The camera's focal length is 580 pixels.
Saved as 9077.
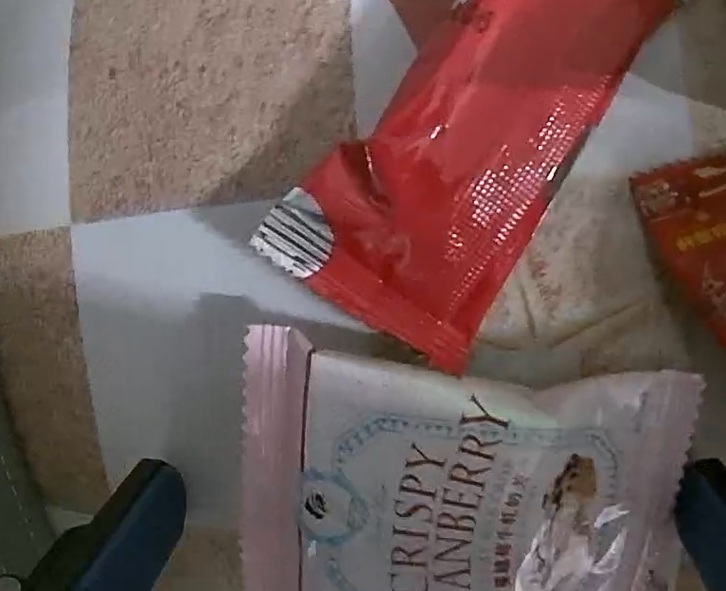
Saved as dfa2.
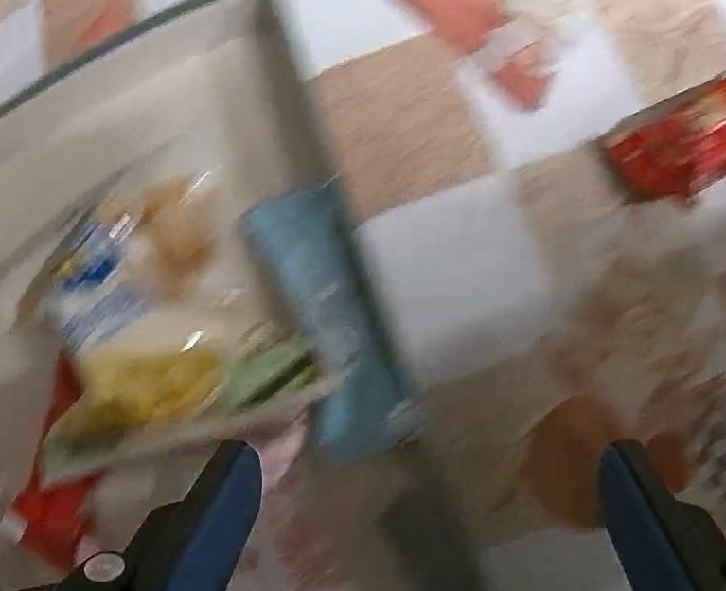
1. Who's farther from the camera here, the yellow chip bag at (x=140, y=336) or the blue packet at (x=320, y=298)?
the blue packet
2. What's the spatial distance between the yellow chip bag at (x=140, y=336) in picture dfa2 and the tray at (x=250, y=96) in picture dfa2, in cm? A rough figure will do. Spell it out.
eleven centimetres
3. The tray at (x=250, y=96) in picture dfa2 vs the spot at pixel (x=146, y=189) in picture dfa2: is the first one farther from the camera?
yep
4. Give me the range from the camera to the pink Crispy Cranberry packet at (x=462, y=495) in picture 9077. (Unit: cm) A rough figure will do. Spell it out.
nine centimetres
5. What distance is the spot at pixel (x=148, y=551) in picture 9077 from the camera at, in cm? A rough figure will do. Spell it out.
nine centimetres
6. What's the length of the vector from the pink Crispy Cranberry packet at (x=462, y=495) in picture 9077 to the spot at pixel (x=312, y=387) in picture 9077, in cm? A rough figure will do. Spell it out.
three centimetres
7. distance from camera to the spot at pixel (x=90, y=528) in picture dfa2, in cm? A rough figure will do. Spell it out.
twenty centimetres
